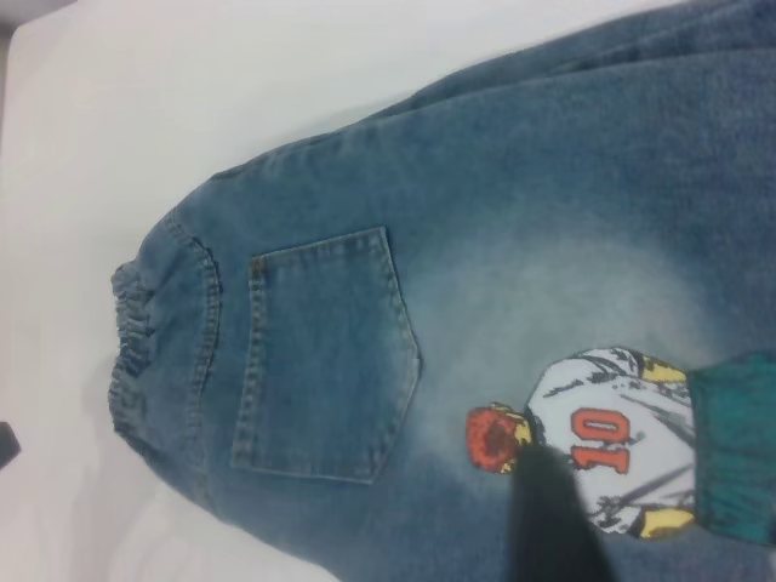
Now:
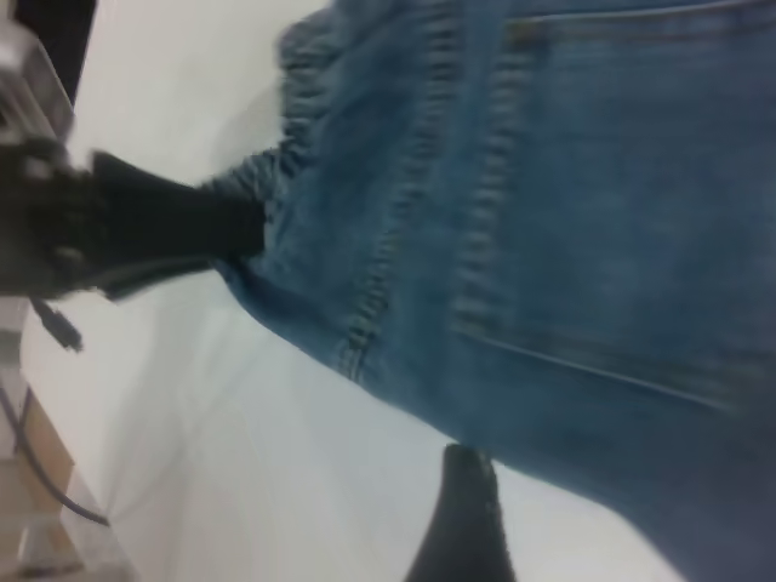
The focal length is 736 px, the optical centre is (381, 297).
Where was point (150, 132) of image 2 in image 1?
[47, 382]
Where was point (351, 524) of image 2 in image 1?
out of view
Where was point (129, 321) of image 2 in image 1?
[57, 539]
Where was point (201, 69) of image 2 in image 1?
[75, 328]
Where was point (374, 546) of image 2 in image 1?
out of view
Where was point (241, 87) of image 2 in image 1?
[103, 338]
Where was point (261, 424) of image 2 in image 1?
out of view
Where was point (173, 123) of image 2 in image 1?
[62, 371]
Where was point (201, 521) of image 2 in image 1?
out of view
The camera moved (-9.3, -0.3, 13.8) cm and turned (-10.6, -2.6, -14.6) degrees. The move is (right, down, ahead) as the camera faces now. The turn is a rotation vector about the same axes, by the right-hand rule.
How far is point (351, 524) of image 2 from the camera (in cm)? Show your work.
Match in image 1: out of view, so can't triangulate
Depth by eye: about 33.6 cm
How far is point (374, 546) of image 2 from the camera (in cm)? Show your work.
Match in image 1: out of view, so can't triangulate
Depth by eye: about 32.4 cm
